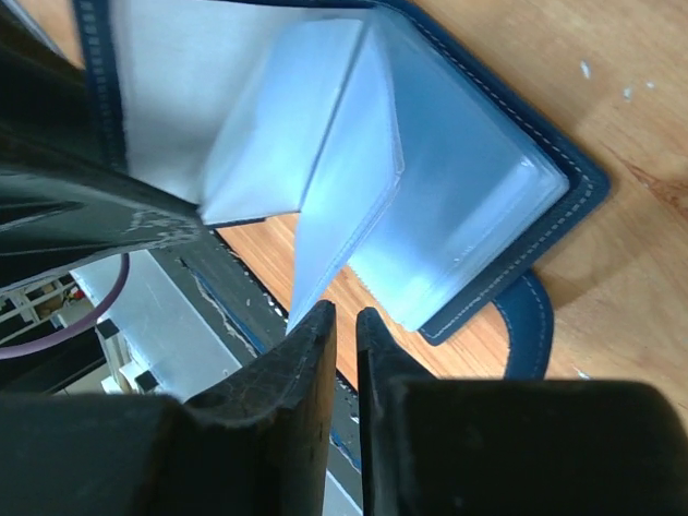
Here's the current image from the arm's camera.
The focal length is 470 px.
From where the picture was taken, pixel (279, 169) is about 16.0 cm away.
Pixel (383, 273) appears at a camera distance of 18.0 cm.
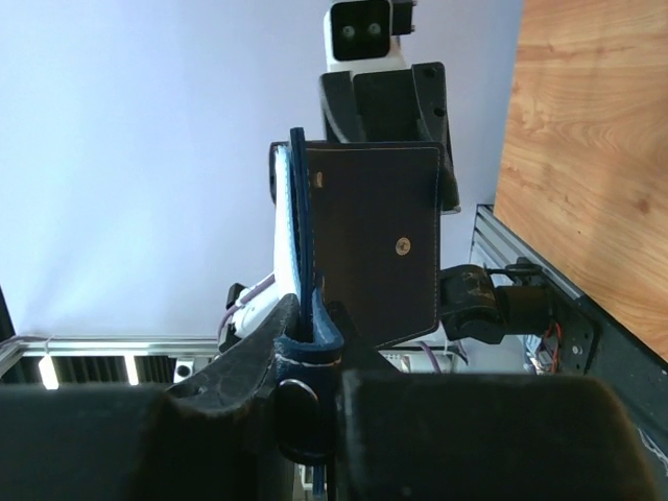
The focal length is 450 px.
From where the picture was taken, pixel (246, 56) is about 71.9 cm away.
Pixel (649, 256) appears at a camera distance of 39.8 cm.
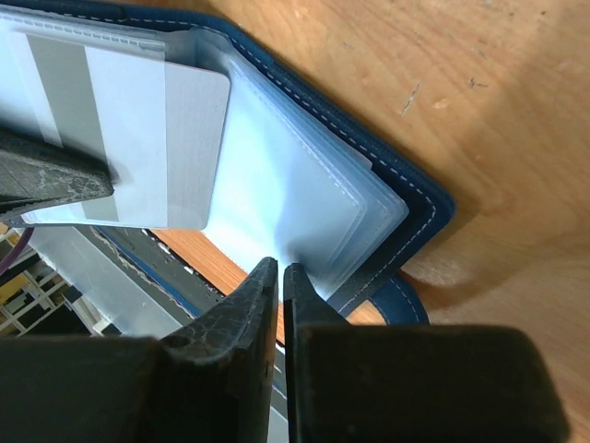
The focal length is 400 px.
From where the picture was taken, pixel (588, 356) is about 9.7 cm away.
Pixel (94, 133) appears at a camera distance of 12.2 cm.
